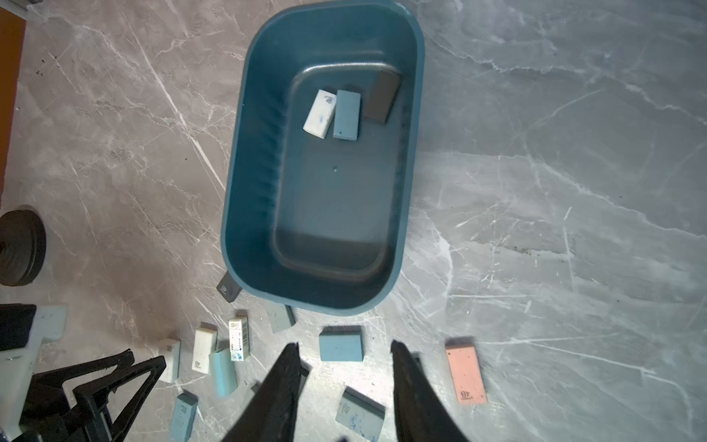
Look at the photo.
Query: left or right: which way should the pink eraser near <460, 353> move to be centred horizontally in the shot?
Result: left
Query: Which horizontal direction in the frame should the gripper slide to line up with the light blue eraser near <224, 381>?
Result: left
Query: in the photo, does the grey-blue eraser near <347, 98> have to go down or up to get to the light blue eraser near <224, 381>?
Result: down
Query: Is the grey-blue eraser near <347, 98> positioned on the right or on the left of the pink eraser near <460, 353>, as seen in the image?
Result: left
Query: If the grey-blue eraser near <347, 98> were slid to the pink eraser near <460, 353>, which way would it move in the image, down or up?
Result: down
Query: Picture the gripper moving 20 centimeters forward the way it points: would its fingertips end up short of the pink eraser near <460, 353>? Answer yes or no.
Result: no
